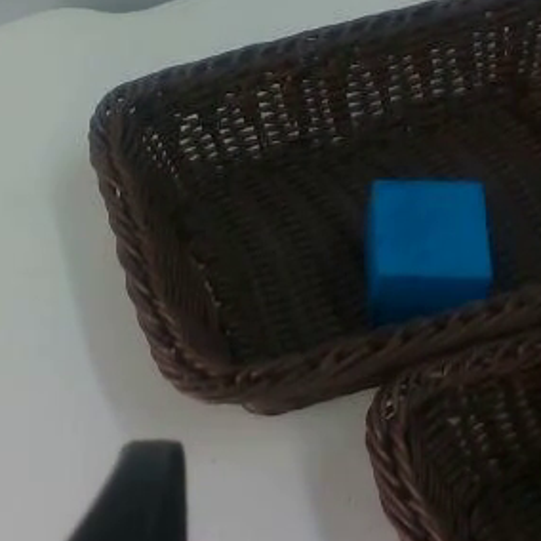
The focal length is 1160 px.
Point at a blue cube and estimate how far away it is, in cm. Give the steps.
Pixel: (429, 248)
Edges: (366, 253), (488, 248)
Size in pixels = √((488 - 366)² + (253 - 248)²) = 122 px
Real size ≈ 5.2 cm
Depth = focal length · real size / size in pixels = 1160 · 5.2 / 122 = 49.4 cm
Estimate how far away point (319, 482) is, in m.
0.510
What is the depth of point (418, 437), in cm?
46.4
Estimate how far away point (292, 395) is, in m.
0.471
